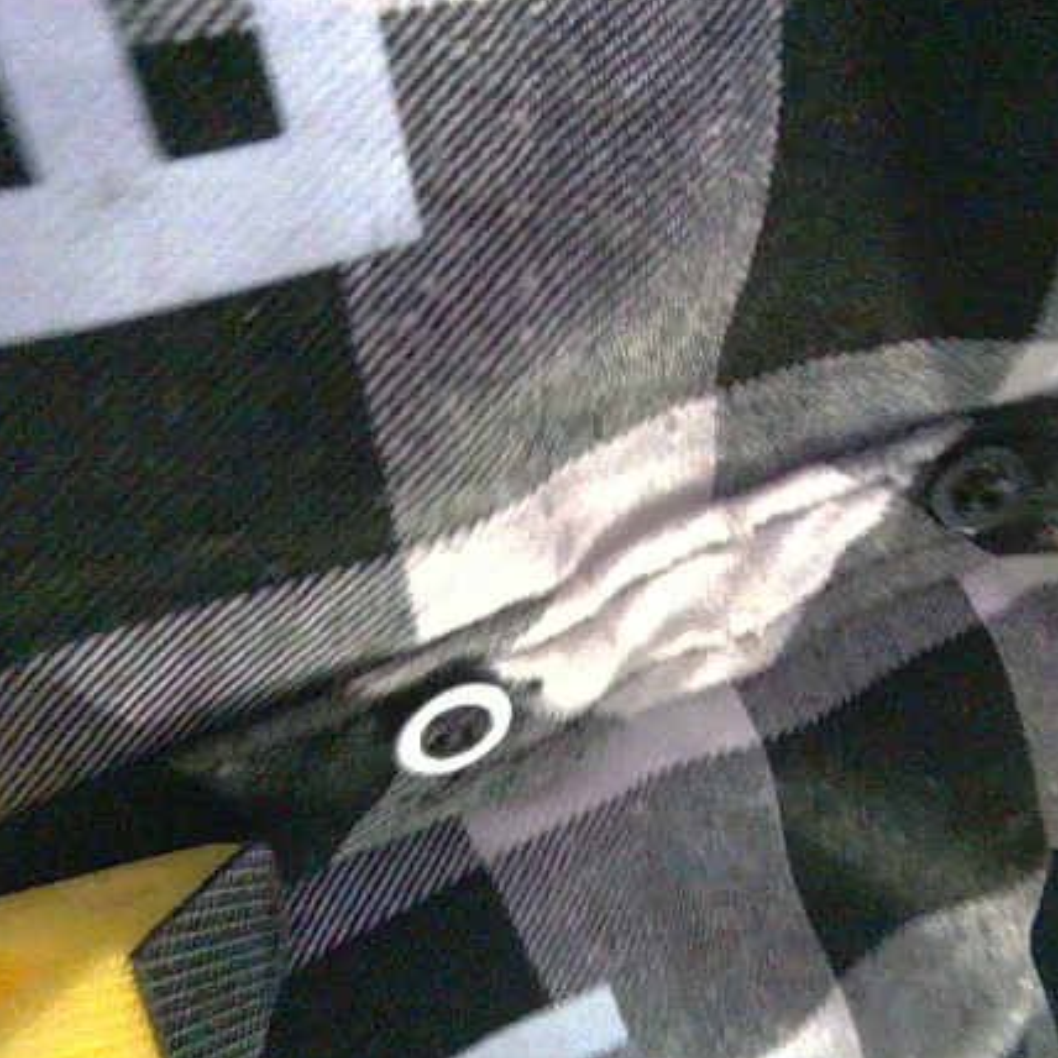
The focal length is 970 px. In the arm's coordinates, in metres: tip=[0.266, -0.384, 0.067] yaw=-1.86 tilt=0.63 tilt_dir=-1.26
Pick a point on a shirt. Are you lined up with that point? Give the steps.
Shirt: pixel (601, 436)
Going straight down, the gripper lands at: (580, 773)
Gap right in the image ≈ -0.001 m
Gap up in the image ≈ 0.039 m
Image right, in the arm's axes = (cos(yaw), sin(yaw)) = (cos(-1.86), sin(-1.86)) = (-0.285, -0.958)
Image up, in the arm's axes = (-sin(yaw), cos(yaw)) = (0.958, -0.285)
Move = gap right * image right + gap up * image up = -0.001 * (-0.285, -0.958) + 0.039 * (0.958, -0.285) = (0.038, -0.010) m
New position = tip + move = (0.266, -0.384) + (0.038, -0.010) = (0.304, -0.394) m
Length of the move = sqrt(0.038^2 + (-0.010)^2) = 0.039 m
Lined up (within 0.02 m)? 0.039 >= 0.02, so no
